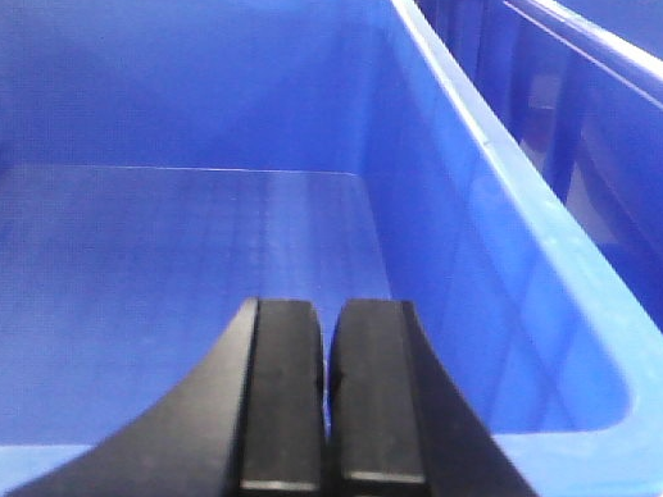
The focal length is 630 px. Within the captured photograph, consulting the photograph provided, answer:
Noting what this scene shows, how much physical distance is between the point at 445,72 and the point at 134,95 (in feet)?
0.867

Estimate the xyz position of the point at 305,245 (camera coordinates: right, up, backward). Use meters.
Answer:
(-0.018, 0.002, -0.451)

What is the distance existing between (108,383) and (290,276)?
135 millimetres

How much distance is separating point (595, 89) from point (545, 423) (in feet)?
0.827

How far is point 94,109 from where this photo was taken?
47.9cm

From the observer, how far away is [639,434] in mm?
133

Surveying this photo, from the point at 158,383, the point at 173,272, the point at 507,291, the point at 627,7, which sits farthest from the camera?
the point at 627,7

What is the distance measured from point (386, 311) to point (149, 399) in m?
0.259

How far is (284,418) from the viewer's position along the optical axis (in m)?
0.087

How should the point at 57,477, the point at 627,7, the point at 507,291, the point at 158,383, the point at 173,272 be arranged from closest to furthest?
the point at 57,477 → the point at 507,291 → the point at 158,383 → the point at 173,272 → the point at 627,7

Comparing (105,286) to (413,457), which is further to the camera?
(105,286)

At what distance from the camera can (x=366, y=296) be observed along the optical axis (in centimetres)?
41.6

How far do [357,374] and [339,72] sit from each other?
1.377ft

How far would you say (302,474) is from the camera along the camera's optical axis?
0.079 meters

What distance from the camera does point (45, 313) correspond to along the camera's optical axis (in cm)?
37.5

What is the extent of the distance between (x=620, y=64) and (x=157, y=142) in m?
0.335

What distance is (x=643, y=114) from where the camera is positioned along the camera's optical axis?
1.095 ft

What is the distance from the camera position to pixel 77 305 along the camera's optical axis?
38.3cm

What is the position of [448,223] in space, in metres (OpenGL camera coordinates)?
(0.051, 0.011, -0.279)

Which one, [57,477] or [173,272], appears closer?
[57,477]

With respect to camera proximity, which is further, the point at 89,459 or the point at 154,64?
the point at 154,64

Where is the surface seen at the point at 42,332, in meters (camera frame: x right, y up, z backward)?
(-0.165, -0.048, -0.362)

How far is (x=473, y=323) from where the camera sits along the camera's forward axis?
0.861 ft
